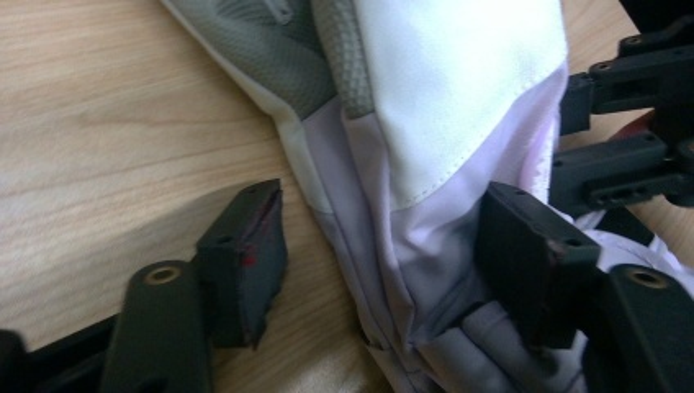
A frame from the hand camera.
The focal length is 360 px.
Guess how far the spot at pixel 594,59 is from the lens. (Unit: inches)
10 in.
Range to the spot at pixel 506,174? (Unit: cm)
10 cm.
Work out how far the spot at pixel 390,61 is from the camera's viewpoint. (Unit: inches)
3 in.
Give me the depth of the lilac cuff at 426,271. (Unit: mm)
90 mm.
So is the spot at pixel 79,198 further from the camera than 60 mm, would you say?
Yes.
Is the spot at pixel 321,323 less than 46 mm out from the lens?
No.
